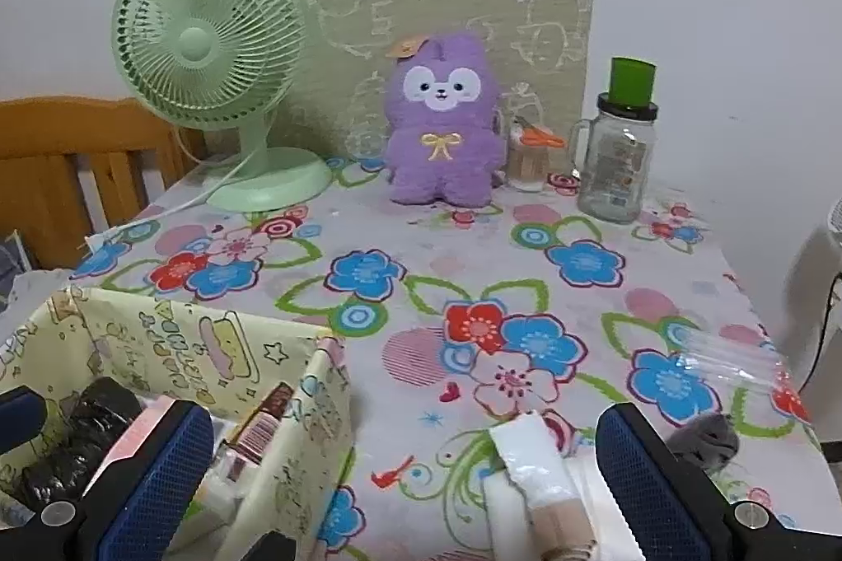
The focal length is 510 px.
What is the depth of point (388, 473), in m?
0.29
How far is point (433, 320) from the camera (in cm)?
41.2
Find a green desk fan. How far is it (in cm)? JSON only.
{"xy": [208, 13], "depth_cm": 41.9}
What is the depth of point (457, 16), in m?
0.60
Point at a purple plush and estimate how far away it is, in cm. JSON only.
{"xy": [446, 151], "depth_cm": 55.7}
